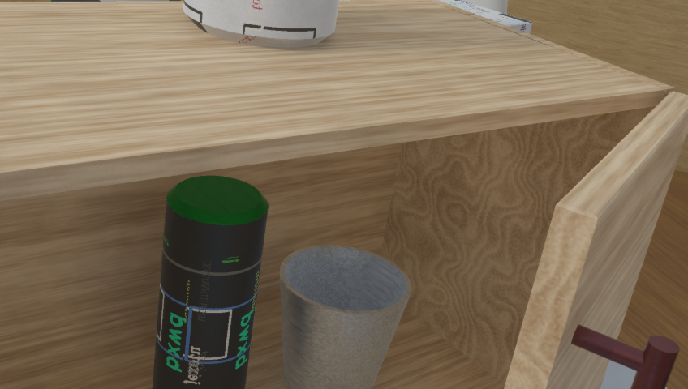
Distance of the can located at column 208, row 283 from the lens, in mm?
435 millimetres
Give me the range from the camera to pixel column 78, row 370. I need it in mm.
504 millimetres
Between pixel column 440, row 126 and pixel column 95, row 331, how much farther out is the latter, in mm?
163 millimetres
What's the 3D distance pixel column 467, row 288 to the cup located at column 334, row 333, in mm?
132 millimetres
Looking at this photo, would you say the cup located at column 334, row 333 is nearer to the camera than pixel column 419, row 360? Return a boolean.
true
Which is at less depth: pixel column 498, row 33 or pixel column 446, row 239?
pixel column 498, row 33
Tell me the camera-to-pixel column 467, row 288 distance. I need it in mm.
571 millimetres
